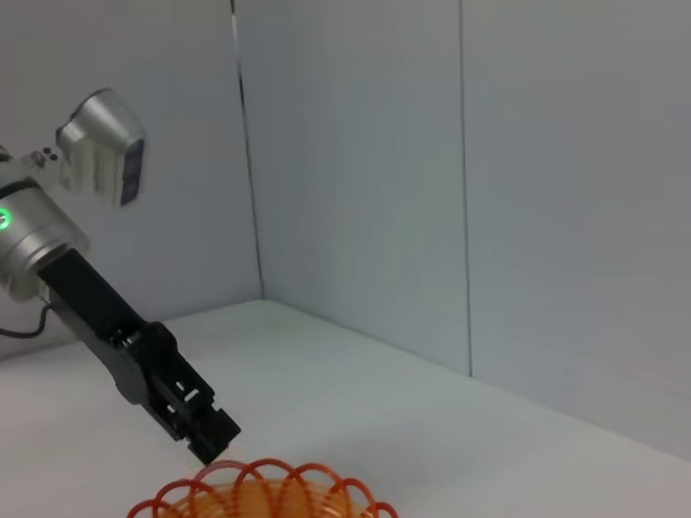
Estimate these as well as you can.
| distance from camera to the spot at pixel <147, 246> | 88.8 centimeters |
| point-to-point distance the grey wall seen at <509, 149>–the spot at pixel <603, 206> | 9.1 centimeters |
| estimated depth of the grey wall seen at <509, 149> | 56.9 centimeters |
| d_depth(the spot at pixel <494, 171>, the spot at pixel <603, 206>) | 7.8 centimeters |
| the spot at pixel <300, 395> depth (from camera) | 65.4 centimeters |
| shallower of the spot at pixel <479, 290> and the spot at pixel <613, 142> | The spot at pixel <613, 142> |
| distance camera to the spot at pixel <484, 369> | 64.4 centimeters |
